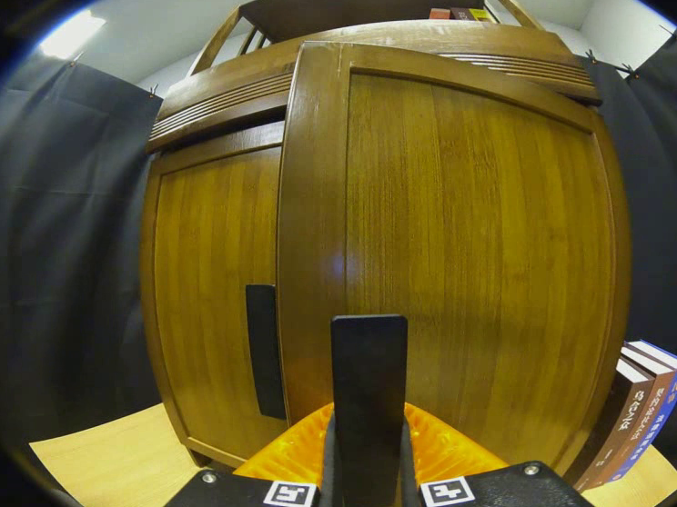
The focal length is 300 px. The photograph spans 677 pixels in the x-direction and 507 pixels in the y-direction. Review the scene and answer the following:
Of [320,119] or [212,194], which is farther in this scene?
[212,194]

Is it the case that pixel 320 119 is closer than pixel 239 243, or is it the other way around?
pixel 320 119

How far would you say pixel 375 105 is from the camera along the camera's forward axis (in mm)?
176

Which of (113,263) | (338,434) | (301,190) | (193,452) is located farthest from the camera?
(113,263)

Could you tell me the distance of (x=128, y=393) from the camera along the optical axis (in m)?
0.811

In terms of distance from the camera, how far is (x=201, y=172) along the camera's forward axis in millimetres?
313

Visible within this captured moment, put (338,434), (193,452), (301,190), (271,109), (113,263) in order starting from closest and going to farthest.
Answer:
1. (338,434)
2. (301,190)
3. (271,109)
4. (193,452)
5. (113,263)

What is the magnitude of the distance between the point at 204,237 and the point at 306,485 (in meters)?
0.300

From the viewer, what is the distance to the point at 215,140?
31.2cm

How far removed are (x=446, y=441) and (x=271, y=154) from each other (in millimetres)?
308

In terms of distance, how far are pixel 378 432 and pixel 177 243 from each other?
32.0 cm

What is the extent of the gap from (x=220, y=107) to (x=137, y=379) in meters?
1.165

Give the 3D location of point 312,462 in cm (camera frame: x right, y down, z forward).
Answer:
(-1.2, 8.7, 8.2)

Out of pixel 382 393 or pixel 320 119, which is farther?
pixel 320 119

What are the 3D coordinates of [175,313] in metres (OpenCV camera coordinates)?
(-0.208, 0.081, 0.321)

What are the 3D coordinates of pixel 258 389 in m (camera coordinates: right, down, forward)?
(-0.079, 0.146, 0.245)

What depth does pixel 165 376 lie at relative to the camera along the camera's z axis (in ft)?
1.104

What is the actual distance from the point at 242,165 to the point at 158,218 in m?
0.146

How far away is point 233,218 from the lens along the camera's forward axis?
0.296 m

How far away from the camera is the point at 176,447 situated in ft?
1.400

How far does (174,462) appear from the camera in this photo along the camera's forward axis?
370 mm

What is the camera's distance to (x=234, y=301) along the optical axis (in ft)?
0.960

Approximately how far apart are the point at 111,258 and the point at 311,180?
1136 mm
